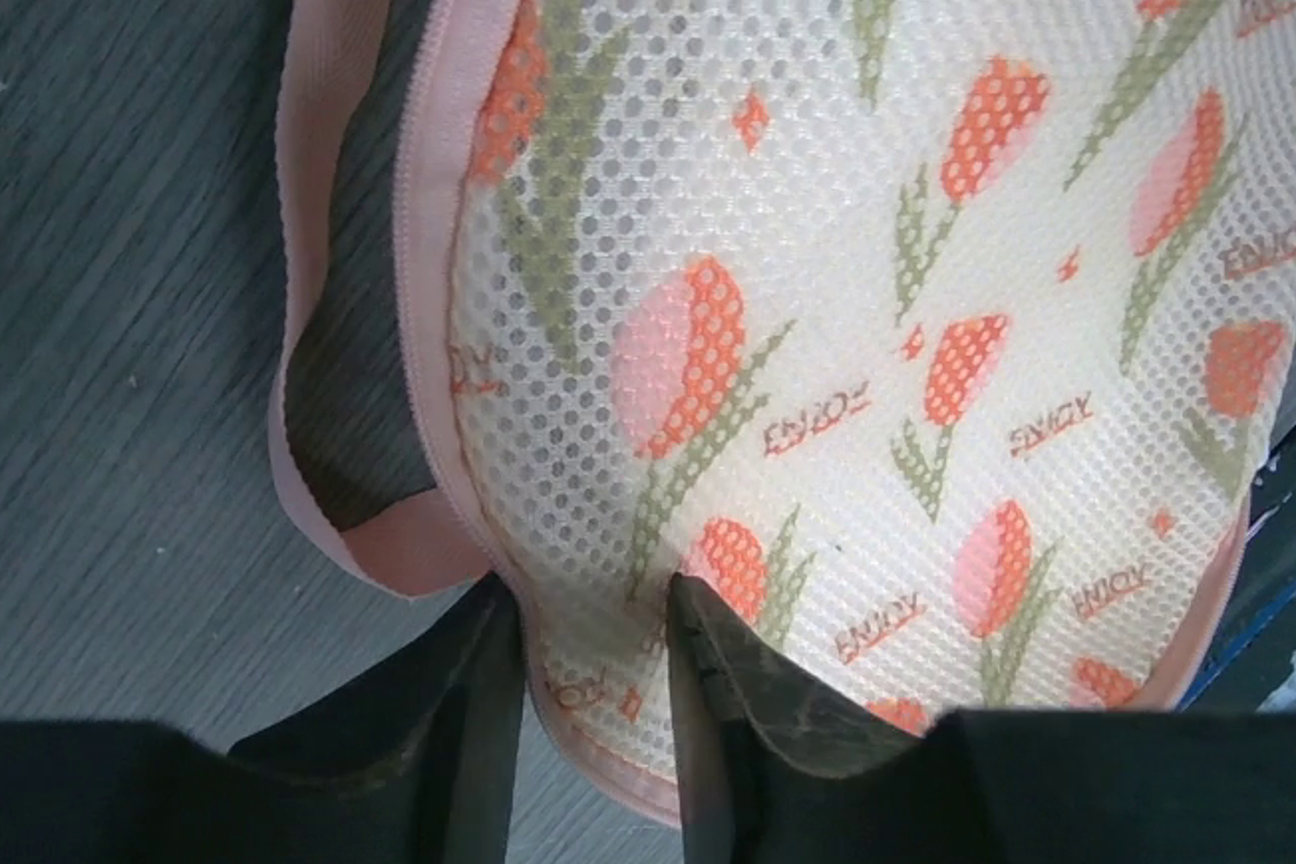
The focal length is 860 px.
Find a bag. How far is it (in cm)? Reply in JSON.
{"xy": [851, 257], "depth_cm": 12.9}
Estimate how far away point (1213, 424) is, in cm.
18.2
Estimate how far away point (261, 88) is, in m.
0.13
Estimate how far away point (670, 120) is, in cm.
10.7
